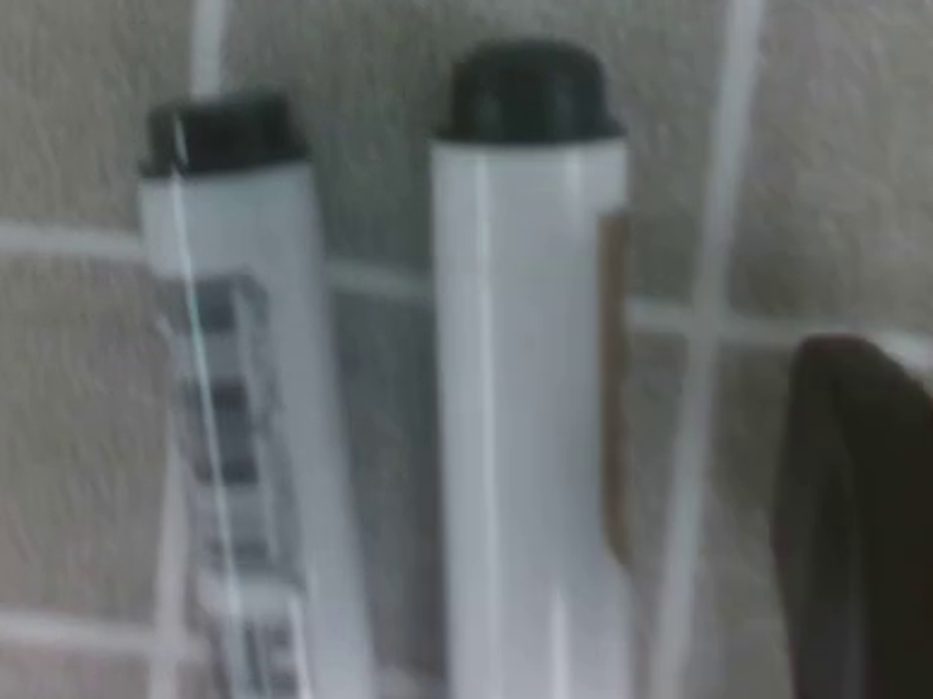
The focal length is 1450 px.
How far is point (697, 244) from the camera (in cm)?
13.5
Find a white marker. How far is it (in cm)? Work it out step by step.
Position in the image: (227, 201)
Endpoints: (177, 423), (339, 402)
Apparent span = √((339 - 177)² + (423 - 402)²) = 163 px
Real span ≈ 1.5 cm
Depth = focal length × real span / apparent span = 1450 × 1.5 / 163 = 13.3 cm
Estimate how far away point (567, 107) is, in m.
0.12
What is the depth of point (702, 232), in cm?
13.5
